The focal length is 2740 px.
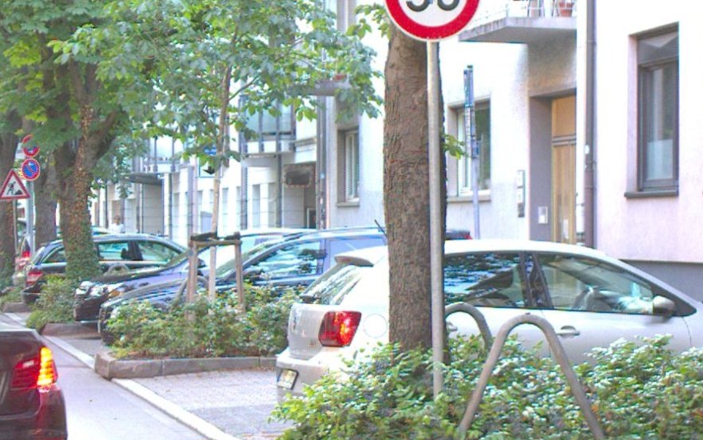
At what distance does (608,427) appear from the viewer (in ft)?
52.6

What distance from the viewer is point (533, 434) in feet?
51.2

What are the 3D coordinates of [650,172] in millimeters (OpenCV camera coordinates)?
(3648, -574, 33762)

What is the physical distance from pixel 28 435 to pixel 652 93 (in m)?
21.2

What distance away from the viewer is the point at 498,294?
739 inches

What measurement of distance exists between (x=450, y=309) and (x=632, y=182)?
1821cm

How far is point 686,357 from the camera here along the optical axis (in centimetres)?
1742

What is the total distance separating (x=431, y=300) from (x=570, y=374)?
6.54 feet

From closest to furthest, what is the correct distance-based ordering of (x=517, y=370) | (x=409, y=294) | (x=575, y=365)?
(x=517, y=370), (x=575, y=365), (x=409, y=294)

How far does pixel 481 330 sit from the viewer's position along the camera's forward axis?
18555 millimetres

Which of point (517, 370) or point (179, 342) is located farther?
point (179, 342)

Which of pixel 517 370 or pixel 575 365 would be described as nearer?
pixel 517 370

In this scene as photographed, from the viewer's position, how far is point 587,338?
739 inches

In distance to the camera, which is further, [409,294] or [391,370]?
[409,294]

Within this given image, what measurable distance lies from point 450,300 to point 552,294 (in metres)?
2.34

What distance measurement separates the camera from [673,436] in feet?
51.8

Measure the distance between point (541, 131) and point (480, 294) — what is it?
21227 millimetres

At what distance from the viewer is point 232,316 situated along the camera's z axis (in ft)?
96.2

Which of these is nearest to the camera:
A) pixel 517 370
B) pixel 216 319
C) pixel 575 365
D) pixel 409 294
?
pixel 517 370

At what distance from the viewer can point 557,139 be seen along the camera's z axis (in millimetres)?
39020

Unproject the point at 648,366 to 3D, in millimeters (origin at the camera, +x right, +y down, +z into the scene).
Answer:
(1864, 909, 17337)

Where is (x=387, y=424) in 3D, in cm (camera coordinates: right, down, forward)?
(21, 118, 1601)

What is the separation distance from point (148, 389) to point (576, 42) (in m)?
12.5
